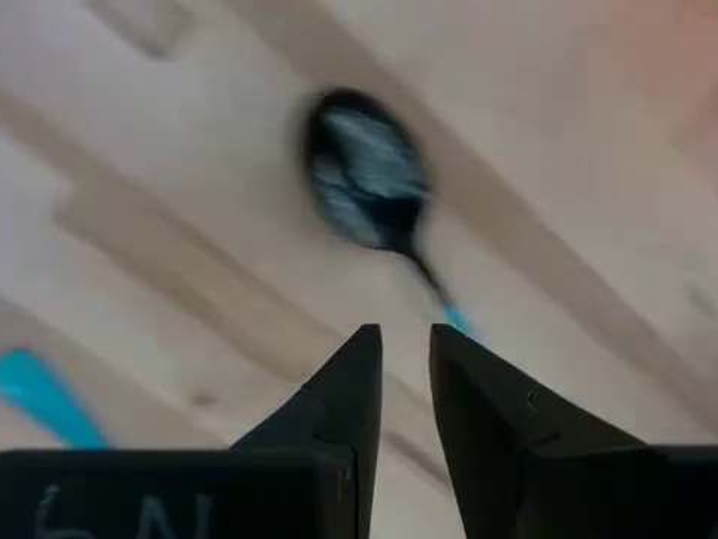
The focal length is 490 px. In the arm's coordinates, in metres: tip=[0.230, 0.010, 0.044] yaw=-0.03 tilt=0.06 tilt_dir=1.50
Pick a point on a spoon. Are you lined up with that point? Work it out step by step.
Spoon: at (367, 181)
Spot straight below the gripper: (401, 274)
Gap right in the picture ≈ -0.011 m
Gap up in the picture ≈ 0.031 m
Picture right, in the arm's axes = (cos(yaw), sin(yaw)) = (cos(-0.03), sin(-0.03)) = (1.000, -0.030)
Picture up, in the arm's axes = (-sin(yaw), cos(yaw)) = (0.030, 1.000)
Move = gap right × picture right + gap up × picture up = -0.011 × (1.000, -0.030) + 0.031 × (0.030, 1.000) = (-0.010, 0.031) m
New position = tip + move = (0.230, 0.010) + (-0.010, 0.031) = (0.220, 0.041) m
Distance to move = √((-0.010)² + 0.031²) = 0.033 m
Lined up (within 0.02 m)? 0.033 ≥ 0.02, so no
